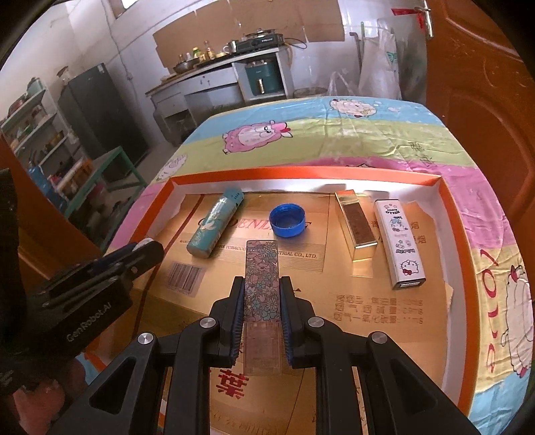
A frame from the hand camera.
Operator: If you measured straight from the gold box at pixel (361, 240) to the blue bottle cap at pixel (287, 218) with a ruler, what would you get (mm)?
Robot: Close to 69 mm.
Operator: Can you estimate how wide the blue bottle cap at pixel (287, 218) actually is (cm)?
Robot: It measures about 3.0 cm.
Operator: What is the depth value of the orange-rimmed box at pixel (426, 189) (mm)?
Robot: 144 mm from the camera.
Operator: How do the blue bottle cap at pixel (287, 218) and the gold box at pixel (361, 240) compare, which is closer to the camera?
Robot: Closer: the gold box
